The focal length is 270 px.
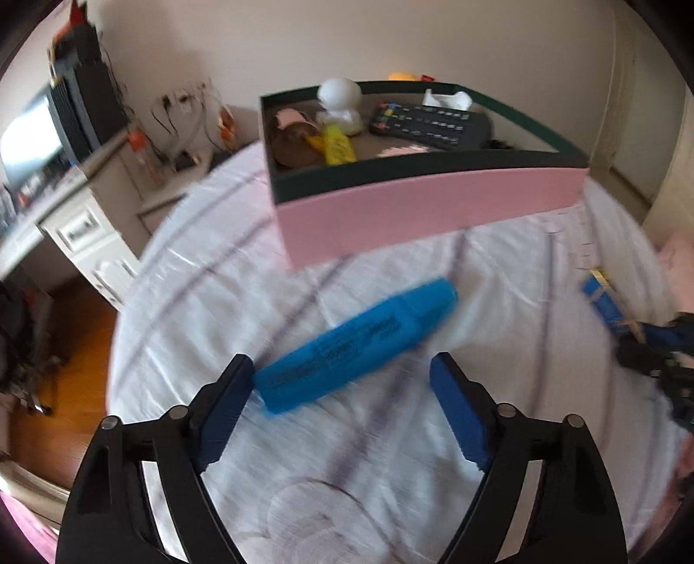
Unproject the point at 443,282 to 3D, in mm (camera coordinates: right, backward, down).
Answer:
(51, -125, -2)

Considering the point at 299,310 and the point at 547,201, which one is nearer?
the point at 299,310

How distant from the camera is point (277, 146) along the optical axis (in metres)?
0.200

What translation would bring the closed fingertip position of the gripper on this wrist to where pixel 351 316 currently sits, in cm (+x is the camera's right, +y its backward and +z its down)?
(0.6, -0.1, -1.9)

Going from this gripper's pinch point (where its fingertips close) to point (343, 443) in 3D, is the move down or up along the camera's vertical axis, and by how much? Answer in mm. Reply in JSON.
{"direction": "down", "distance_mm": 29}

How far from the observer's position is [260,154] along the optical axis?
25.9 cm

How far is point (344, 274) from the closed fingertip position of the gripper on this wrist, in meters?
0.045

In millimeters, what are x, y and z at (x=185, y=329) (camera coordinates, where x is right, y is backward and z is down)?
(-85, -129, 25)

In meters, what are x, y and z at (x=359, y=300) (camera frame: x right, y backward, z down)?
(0.010, -0.137, 0.008)

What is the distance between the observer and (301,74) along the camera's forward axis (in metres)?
0.890

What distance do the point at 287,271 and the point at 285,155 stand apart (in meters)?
0.120

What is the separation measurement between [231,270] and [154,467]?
4.85 inches

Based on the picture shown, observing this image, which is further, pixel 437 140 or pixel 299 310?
pixel 437 140

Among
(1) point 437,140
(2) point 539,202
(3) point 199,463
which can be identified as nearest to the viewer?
(3) point 199,463

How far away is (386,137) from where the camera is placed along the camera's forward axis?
0.258 meters

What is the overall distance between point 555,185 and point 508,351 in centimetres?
16.0

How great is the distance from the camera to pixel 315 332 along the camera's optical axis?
5.01 inches

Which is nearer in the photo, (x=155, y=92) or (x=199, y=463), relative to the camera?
(x=199, y=463)

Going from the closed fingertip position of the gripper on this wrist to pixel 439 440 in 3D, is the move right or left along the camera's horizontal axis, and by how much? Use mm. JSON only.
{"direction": "right", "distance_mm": 41}

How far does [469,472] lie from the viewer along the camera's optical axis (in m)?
0.080

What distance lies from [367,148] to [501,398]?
9.52 inches

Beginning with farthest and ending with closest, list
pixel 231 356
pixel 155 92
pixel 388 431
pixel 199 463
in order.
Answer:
1. pixel 155 92
2. pixel 231 356
3. pixel 388 431
4. pixel 199 463

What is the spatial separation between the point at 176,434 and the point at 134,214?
1034 mm

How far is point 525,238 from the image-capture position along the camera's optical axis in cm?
16.1

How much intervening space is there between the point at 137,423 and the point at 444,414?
117 mm

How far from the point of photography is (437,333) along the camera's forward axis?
122mm

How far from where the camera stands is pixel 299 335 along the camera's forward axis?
0.126m
